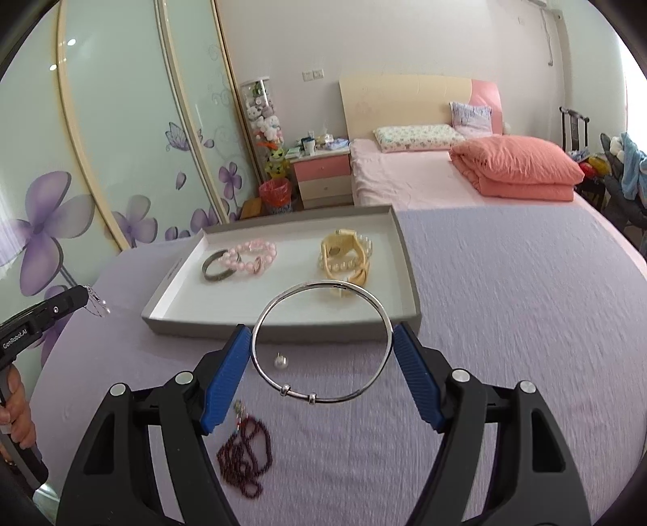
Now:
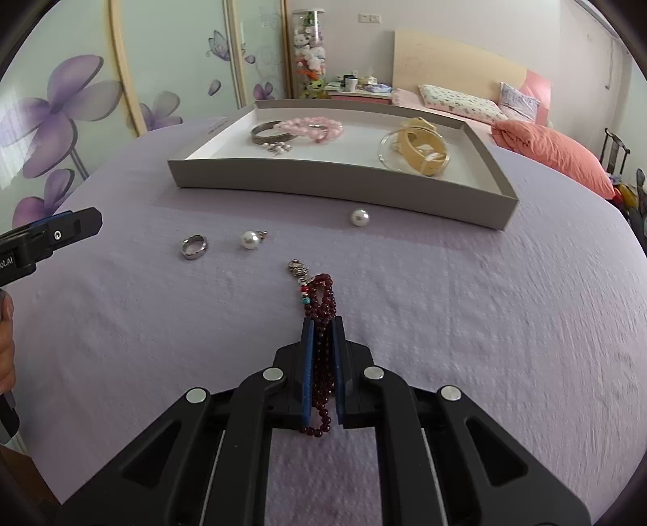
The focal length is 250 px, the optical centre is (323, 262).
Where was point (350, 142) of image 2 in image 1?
[282, 266]
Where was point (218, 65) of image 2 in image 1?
[180, 157]
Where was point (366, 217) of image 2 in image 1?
[285, 362]
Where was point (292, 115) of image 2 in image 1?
[235, 240]
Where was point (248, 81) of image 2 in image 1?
[212, 166]
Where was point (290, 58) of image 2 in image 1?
[248, 132]
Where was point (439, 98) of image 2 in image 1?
[394, 140]
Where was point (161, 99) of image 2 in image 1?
[133, 204]
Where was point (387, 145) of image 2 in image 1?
[315, 264]
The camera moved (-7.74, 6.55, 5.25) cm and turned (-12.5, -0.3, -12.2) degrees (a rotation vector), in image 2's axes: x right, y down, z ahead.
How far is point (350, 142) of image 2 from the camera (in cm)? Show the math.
Match in image 1: (282, 266)
Lens distortion: too large to triangulate
Depth ≈ 27.2 cm
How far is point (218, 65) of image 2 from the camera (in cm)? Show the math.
Match in image 1: (180, 157)
Lens distortion: too large to triangulate
Depth ≈ 92.9 cm
